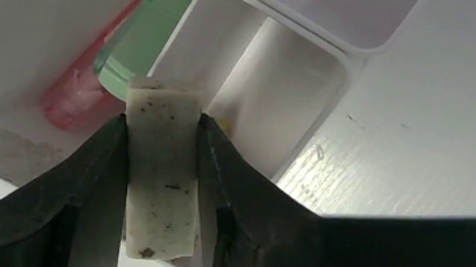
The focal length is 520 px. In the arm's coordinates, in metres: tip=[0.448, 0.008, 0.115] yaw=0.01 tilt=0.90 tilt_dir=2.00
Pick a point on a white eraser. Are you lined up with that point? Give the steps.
White eraser: pixel (163, 110)
Going straight down, the gripper lands at: (161, 130)
Offset right in the image: about 0.008 m
Offset up in the image: about 0.009 m
Image right, in the arm's axes = (cos(yaw), sin(yaw)) = (cos(0.01), sin(0.01)) = (1.000, 0.010)
Image up, in the arm's axes = (-sin(yaw), cos(yaw)) = (-0.010, 1.000)
Move = offset right * image right + offset up * image up = 0.008 * (1.000, 0.010) + 0.009 * (-0.010, 1.000) = (0.008, 0.009) m
Target = tip + move = (0.448, 0.008) + (0.008, 0.009) = (0.456, 0.017) m
Length of the move = sqrt(0.008^2 + 0.009^2) = 0.012 m
Lined up (within 0.02 m)? 0.012 < 0.02, so yes
